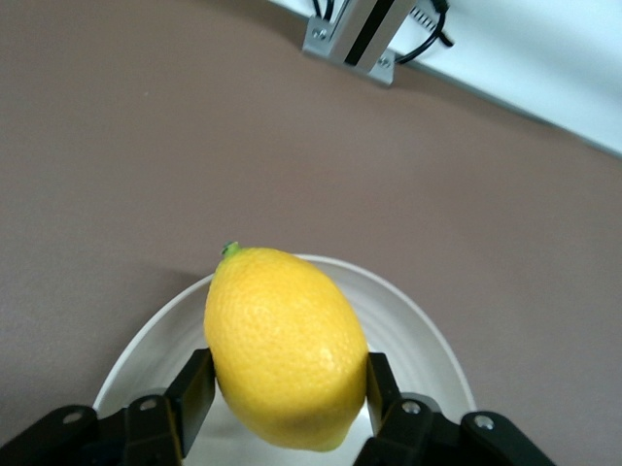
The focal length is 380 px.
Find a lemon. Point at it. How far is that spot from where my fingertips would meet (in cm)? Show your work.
Where the fingertips would meet: at (290, 379), depth ≈ 16.4 cm
Lemon: at (286, 337), depth ≈ 13.1 cm
Forward = object depth - fingertip depth = 13.1 - 16.4 = -3.3 cm
Right of the fingertips ≈ 0.1 cm
Down from the fingertips ≈ -2.7 cm
Total distance = √(forward² + right² + down²) = √((-3.3)² + 0.1² + (-2.7)²) = 4.3 cm
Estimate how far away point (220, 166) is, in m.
0.234
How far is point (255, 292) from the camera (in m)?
0.140
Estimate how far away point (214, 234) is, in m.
0.217
